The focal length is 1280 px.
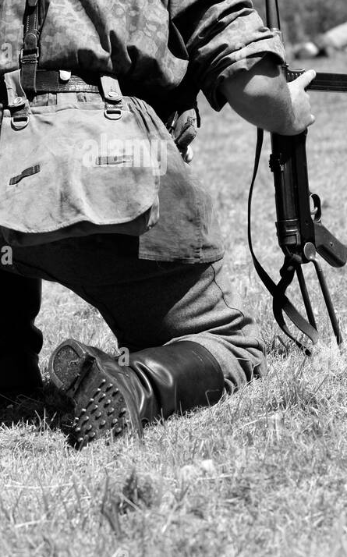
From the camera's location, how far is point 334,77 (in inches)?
174

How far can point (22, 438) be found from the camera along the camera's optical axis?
430 cm

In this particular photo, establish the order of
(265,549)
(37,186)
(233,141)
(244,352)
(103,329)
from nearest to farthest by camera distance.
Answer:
1. (265,549)
2. (37,186)
3. (244,352)
4. (103,329)
5. (233,141)

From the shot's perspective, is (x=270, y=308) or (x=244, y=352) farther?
(x=270, y=308)

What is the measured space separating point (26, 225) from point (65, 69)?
0.53 metres

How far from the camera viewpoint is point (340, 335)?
490 centimetres

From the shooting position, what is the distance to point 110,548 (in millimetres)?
3213

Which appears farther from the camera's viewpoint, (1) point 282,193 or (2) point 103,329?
(2) point 103,329

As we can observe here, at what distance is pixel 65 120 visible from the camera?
3.83 m

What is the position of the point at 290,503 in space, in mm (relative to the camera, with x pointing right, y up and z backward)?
(305, -586, -3419)

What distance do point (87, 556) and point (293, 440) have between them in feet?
3.04

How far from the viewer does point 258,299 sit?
6.05 m

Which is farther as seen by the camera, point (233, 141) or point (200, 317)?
point (233, 141)

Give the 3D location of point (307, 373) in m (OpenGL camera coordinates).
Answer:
(0.48, -0.34, -4.63)

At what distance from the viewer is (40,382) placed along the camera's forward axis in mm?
4858

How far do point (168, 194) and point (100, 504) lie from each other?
1049 mm

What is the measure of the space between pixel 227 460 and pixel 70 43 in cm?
133

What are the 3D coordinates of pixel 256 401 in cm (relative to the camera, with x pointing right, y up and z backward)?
(27, -41, -432)

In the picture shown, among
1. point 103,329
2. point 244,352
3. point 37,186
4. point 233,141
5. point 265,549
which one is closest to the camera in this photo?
point 265,549

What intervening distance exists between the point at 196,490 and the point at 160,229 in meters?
0.87

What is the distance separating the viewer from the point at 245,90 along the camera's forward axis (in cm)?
402

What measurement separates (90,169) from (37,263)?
1.50ft

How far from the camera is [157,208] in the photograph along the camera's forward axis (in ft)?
12.5
